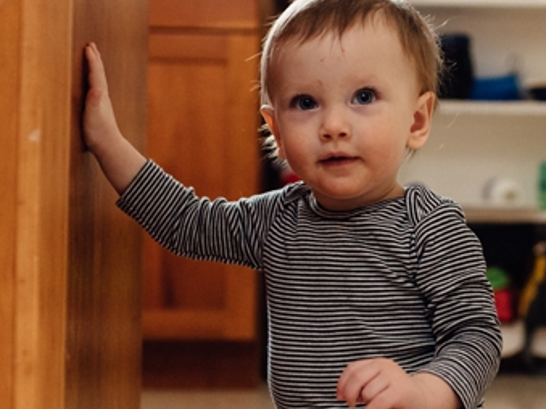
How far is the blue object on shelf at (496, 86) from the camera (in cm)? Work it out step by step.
Endpoints: (470, 92), (520, 85)
Physical size ≈ 13.4 cm
Size in the image = sqrt((520 - 470)^2 + (92 - 85)^2) = 50 px
Focal length ≈ 1150 px
Distance = focal length * physical size / size in the image = 1150 * 13.4 / 50 = 308.2 cm
